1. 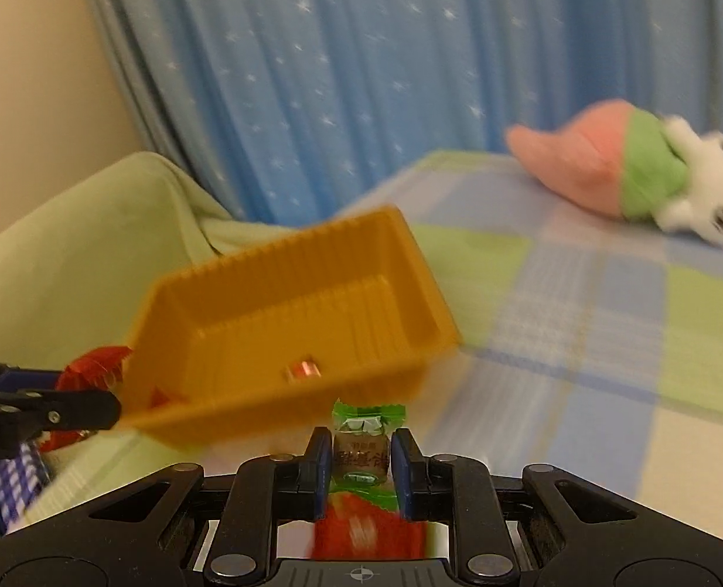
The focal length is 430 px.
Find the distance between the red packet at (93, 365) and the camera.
19.3 centimeters
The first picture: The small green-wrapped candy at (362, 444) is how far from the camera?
13.0 centimeters
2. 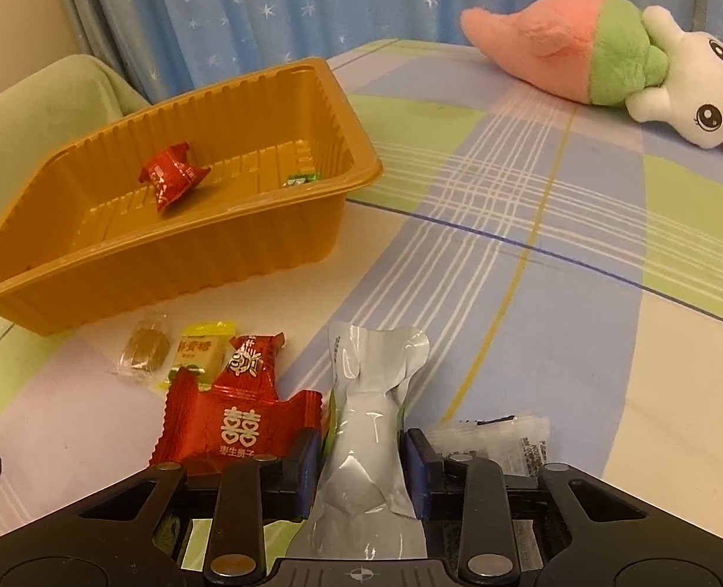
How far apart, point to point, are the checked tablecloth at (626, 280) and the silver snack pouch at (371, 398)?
16.9 centimeters
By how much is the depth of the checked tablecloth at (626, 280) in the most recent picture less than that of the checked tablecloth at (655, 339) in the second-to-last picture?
8.1 centimeters
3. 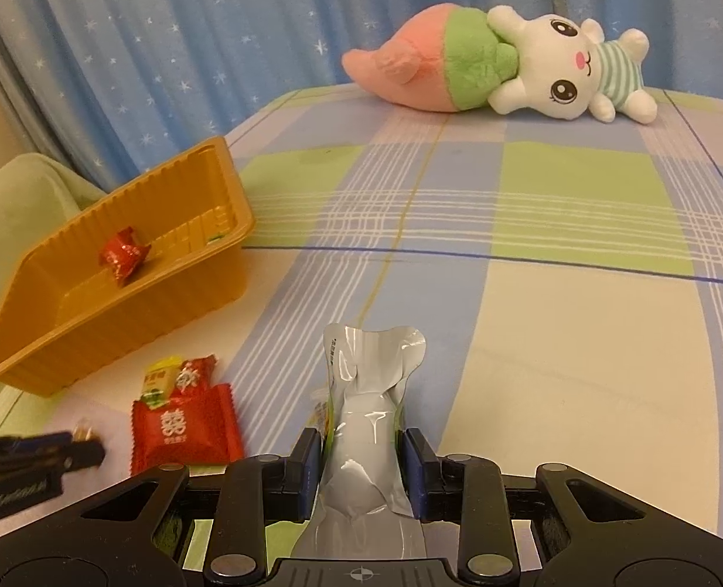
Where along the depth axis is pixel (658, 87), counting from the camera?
50.3 centimeters
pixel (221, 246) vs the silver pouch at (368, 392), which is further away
Pixel (221, 246)
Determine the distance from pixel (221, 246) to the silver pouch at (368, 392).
16.2 centimeters
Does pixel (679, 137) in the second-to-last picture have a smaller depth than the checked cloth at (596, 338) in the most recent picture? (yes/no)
No
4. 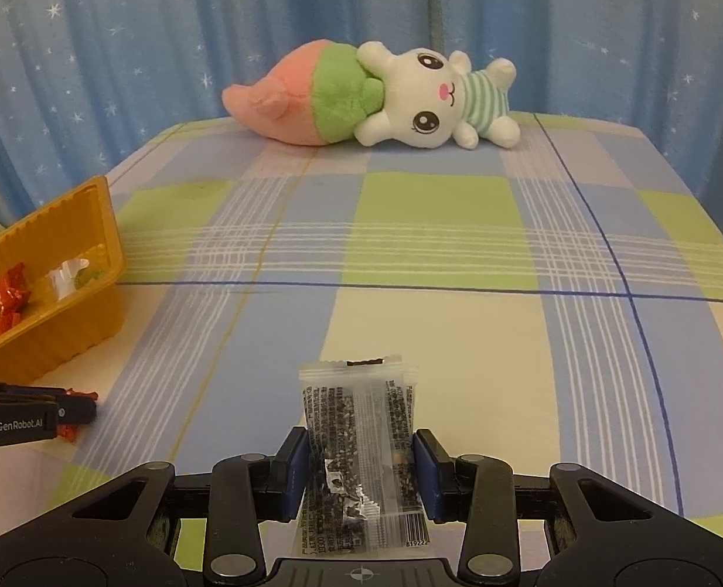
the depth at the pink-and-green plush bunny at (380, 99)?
46.3 centimeters
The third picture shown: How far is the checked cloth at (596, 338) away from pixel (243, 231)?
21.9 centimeters
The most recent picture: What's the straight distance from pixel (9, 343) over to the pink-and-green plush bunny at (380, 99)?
43.3 centimeters
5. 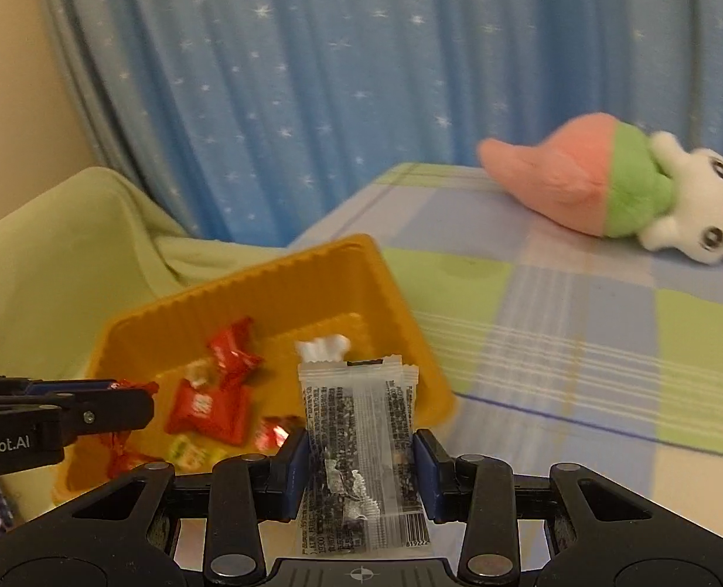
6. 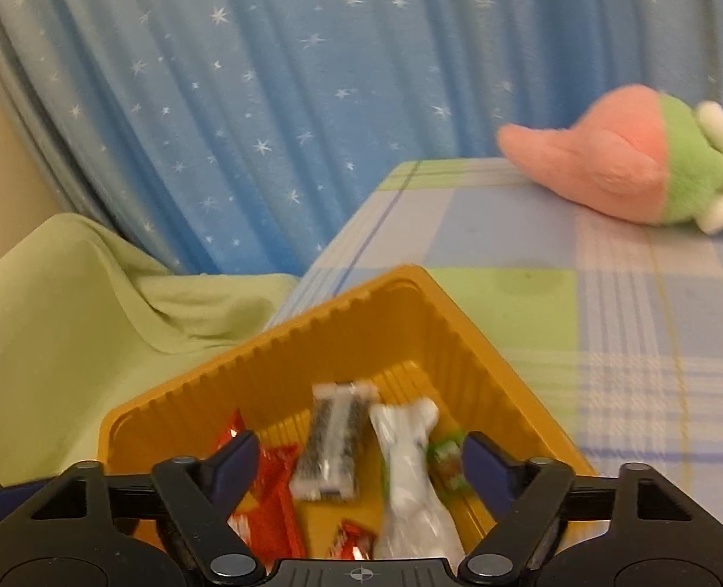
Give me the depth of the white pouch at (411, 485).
22.7 centimeters
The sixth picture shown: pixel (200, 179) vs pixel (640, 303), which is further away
Pixel (200, 179)
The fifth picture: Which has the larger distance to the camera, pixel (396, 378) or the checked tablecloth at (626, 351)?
The checked tablecloth at (626, 351)
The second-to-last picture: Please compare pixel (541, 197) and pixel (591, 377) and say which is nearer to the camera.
Pixel (591, 377)
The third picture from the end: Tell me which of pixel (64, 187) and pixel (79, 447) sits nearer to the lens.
Pixel (79, 447)
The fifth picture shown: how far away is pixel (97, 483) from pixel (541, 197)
49.9 centimeters
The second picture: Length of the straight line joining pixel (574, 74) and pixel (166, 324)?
39.3 centimeters
